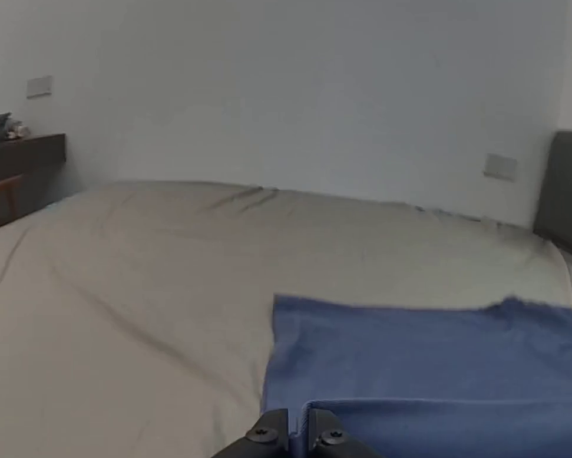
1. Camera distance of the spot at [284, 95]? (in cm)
Depth: 127.5 cm.
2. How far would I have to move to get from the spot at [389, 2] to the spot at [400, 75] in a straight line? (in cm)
It's about 31.9 cm.
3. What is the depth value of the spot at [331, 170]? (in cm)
Depth: 135.6 cm.
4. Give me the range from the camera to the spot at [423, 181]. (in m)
Close to 1.344 m.
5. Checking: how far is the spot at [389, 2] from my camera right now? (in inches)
The camera is 44.5 in from the spot at [389, 2].
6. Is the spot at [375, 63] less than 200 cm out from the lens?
yes
